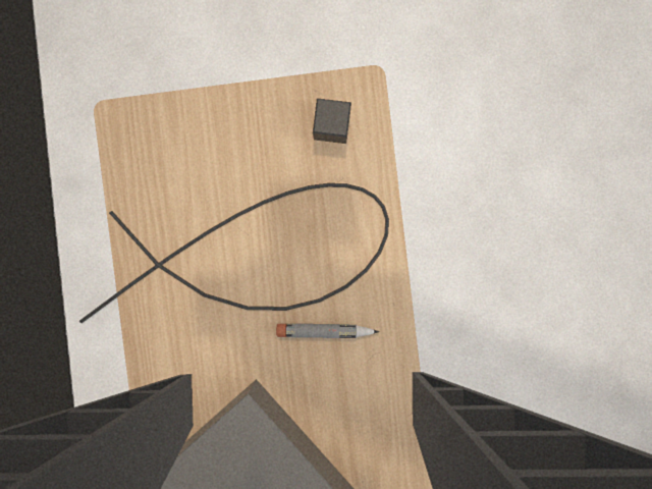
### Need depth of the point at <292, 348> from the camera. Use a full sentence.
The estimated depth of the point at <292, 348> from the camera is 40 centimeters.

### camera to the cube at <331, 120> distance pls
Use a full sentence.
The distance between the lens and the cube at <331, 120> is 37 centimeters.

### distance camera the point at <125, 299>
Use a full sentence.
The distance from the camera to the point at <125, 299> comes out to 41 centimeters.

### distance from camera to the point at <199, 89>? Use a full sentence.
The photo places the point at <199, 89> at a depth of 40 centimeters.

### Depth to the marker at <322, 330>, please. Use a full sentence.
The camera is separated from the marker at <322, 330> by 39 centimeters.

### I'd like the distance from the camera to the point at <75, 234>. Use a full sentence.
The camera sees the point at <75, 234> at a depth of 41 centimeters.

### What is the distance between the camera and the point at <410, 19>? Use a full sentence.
The z-distance from the camera to the point at <410, 19> is 40 centimeters.

